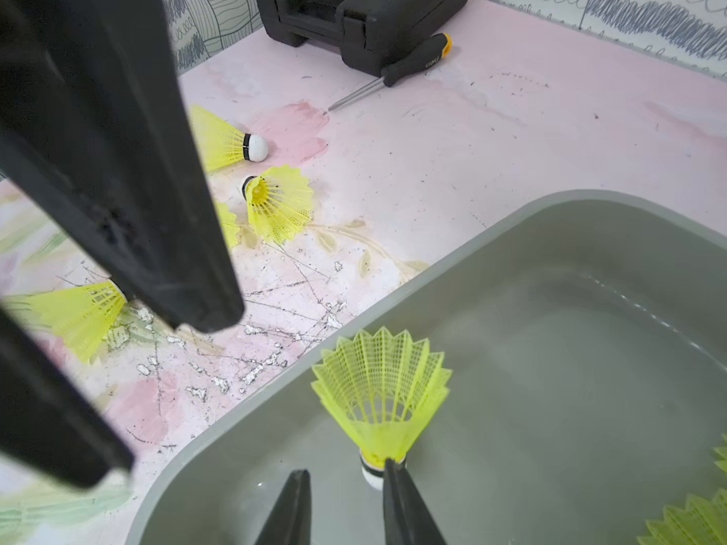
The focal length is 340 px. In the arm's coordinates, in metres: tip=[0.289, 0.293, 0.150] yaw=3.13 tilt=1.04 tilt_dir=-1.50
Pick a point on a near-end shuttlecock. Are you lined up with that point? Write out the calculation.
Near-end shuttlecock: pixel (78, 312)
Going straight down, the gripper lands at: (375, 509)
Error right in the picture ~ -0.232 m
Error up in the picture ~ 0.126 m
Picture right, in the arm's axes = (cos(yaw), sin(yaw)) = (cos(3.13), sin(3.13)) = (-1.000, 0.012)
Picture up, in the arm's axes = (-sin(yaw), cos(yaw)) = (-0.012, -1.000)
Move = error right * picture right + error up * picture up = -0.232 * (-1.000, 0.012) + 0.126 * (-0.012, -1.000) = (0.230, -0.129) m
Target = tip + move = (0.289, 0.293) + (0.230, -0.129) = (0.519, 0.164) m
Length of the move = sqrt(0.230**2 + (-0.129)**2) = 0.264 m
Lined up (within 0.02 m)? 0.264 >= 0.02, so no
